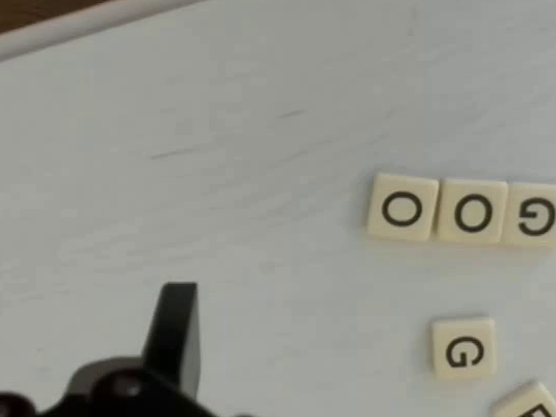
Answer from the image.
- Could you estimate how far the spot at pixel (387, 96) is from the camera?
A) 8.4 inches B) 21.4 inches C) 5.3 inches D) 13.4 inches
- A)
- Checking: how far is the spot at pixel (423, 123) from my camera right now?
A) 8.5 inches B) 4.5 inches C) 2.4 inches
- A)
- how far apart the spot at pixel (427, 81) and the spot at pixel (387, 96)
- 0.5 inches
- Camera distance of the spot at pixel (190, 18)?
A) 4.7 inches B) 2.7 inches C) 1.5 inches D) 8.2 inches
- D)
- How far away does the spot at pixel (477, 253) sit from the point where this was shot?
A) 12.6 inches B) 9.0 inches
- B)
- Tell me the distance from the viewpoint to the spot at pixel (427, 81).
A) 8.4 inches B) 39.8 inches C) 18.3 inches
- A)
